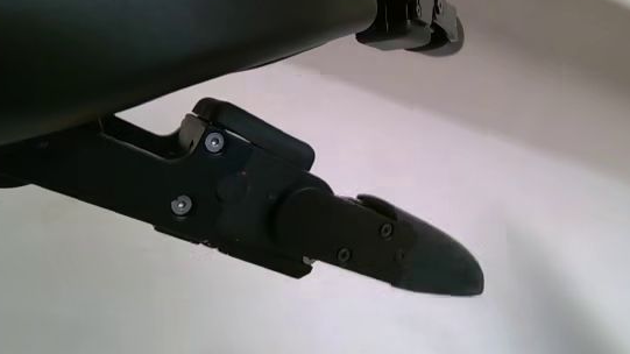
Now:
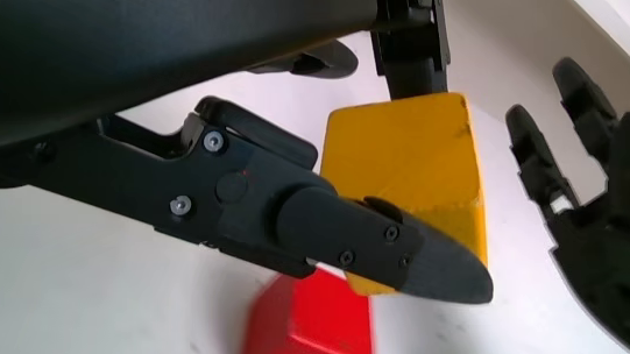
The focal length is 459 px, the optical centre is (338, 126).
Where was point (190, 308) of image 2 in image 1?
out of view
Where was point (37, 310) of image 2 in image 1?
out of view
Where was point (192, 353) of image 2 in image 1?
out of view
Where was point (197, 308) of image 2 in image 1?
out of view
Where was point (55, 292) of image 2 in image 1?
out of view
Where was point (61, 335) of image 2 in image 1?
out of view
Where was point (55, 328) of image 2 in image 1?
out of view
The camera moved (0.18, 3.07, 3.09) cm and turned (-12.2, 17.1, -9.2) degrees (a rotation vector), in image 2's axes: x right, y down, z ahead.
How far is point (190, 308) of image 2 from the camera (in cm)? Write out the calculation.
Same point in image 1: out of view, so can't triangulate
Depth: about 21.5 cm
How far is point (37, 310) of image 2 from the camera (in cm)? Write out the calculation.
Same point in image 1: out of view, so can't triangulate
Depth: about 17.6 cm
